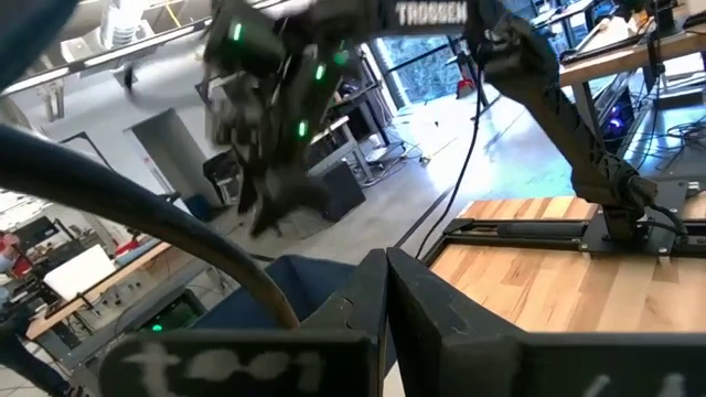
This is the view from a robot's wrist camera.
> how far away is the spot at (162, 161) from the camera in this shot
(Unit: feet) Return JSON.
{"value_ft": 15.7}
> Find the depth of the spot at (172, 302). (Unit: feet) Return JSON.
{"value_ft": 8.8}
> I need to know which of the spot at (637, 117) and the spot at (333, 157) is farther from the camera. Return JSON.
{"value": "spot at (333, 157)"}
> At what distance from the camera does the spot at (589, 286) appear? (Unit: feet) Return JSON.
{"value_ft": 1.9}
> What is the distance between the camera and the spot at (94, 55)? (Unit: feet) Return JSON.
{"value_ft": 10.2}
